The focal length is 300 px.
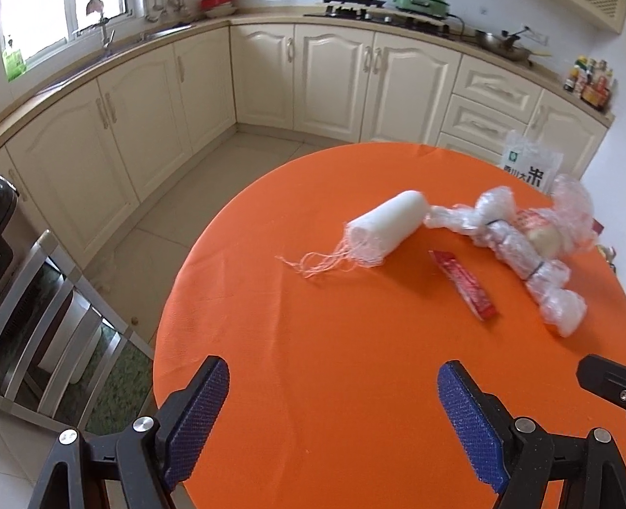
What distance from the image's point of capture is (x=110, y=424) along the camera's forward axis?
22.75 inches

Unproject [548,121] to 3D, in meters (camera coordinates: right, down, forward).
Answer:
(1.079, -0.659, 1.000)

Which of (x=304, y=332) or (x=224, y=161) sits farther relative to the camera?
(x=224, y=161)

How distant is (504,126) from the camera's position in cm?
115.0

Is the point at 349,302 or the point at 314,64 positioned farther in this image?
the point at 314,64

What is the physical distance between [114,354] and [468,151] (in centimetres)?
166.5

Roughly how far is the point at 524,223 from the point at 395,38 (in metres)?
1.26

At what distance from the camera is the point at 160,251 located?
4.054 feet

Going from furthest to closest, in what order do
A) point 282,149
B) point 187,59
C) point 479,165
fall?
1. point 282,149
2. point 187,59
3. point 479,165

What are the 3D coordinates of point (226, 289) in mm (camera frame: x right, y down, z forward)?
(-78, 30, 263)

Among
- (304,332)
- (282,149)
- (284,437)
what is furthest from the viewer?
(282,149)

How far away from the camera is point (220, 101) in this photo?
1.56 meters

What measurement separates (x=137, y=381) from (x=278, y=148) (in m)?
1.46

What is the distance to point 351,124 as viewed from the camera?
61.09 inches

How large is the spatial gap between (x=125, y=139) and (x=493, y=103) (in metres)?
1.65

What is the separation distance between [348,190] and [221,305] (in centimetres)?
20.5

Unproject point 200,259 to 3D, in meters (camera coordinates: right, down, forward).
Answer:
(-0.110, 0.004, 0.283)

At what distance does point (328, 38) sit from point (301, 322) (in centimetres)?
148.6

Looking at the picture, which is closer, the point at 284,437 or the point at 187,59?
the point at 284,437

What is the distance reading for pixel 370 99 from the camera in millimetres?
1388

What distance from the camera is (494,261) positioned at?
30.3cm

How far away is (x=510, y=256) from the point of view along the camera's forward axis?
0.879 ft

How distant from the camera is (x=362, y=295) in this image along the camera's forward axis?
269 mm
